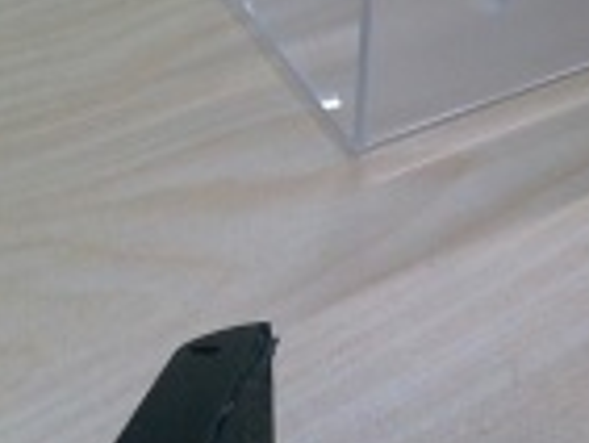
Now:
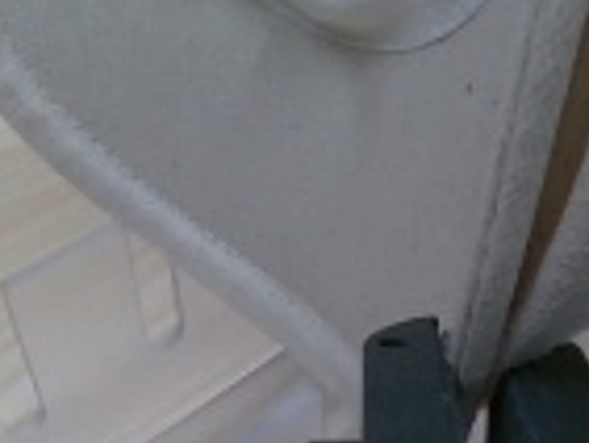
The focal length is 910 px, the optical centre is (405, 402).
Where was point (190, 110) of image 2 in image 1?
out of view
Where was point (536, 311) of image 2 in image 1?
moved
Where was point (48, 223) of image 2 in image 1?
out of view
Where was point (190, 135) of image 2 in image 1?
out of view
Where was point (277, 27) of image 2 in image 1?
out of view
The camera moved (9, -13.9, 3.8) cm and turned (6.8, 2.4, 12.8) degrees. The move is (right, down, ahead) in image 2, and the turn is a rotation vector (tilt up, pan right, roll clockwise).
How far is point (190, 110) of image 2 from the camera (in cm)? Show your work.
Same point in image 1: out of view, so can't triangulate
Estimated depth ≈ 17.4 cm
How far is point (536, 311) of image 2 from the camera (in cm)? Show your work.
Same point in image 1: it moved, so can't triangulate
Estimated depth ≈ 10.0 cm
